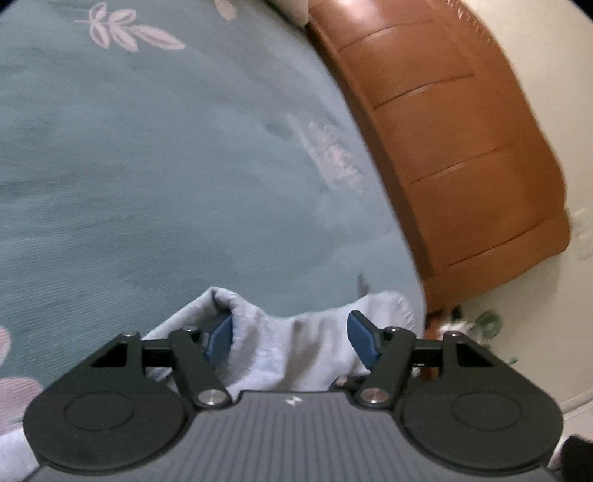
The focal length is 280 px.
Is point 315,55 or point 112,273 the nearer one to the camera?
point 112,273

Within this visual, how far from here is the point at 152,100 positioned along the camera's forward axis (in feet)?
0.525

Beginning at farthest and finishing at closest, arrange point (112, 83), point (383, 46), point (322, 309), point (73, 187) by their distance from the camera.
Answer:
1. point (383, 46)
2. point (322, 309)
3. point (112, 83)
4. point (73, 187)

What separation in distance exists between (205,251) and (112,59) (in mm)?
164

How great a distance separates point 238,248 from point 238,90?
19.0cm

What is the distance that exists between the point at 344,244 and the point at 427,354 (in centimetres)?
27.1

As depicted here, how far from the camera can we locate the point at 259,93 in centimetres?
30.3

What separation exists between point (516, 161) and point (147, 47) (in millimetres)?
889

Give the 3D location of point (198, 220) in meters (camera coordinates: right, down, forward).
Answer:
(-0.060, -0.019, 0.168)

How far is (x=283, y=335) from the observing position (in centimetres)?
16.7

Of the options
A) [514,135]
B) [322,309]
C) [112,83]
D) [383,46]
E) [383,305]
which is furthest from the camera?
[383,46]

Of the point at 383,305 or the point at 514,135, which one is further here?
the point at 514,135

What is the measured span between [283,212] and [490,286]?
70.9cm

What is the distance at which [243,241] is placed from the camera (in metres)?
0.197

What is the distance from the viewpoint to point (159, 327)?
0.385 ft

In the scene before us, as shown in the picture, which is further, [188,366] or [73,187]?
[73,187]

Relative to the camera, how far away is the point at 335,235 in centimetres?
33.9

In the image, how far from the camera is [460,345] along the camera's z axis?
7.8 cm

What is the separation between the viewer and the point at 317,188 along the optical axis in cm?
34.1

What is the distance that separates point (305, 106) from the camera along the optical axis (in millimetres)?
431

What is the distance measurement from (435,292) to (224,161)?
2.320 feet

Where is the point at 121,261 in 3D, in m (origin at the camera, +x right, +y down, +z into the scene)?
(-0.085, 0.006, 0.118)

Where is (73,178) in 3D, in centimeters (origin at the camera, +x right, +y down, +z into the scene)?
(-11.1, -3.6, 10.4)
